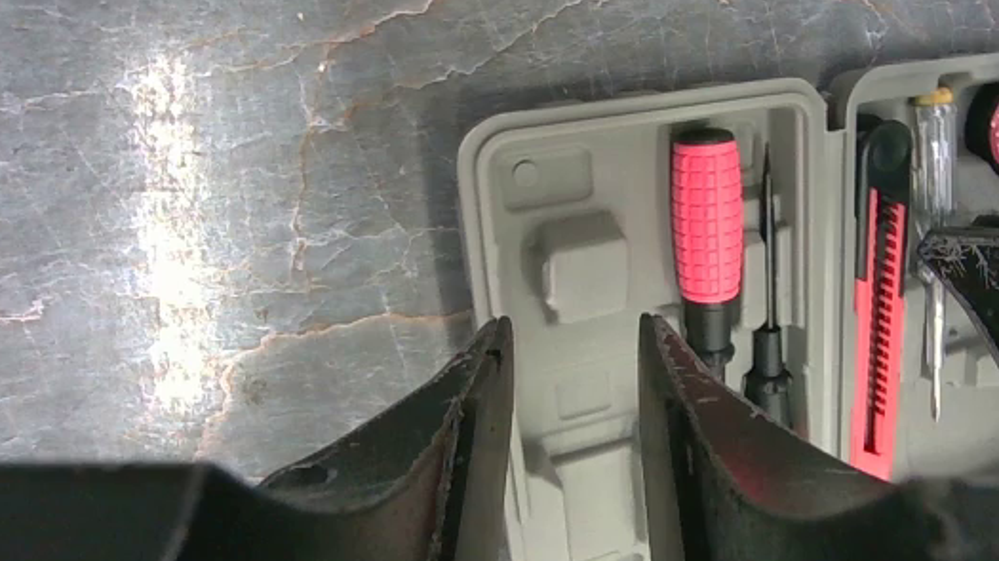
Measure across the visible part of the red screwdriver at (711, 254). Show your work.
Actual size ≈ 2.2 cm
Edges: (674, 256), (743, 253)
Apparent size = √((743 - 674)² + (256 - 253)²) = 69 px
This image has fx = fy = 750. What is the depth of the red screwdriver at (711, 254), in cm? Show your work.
Depth = focal length × actual size / apparent size = 750 × 2.2 / 69 = 23.9 cm
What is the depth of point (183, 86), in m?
0.199
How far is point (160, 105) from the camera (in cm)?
19.8
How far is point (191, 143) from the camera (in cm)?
20.3
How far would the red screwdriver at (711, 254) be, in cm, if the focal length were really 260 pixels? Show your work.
Depth = focal length × actual size / apparent size = 260 × 2.2 / 69 = 8.3 cm
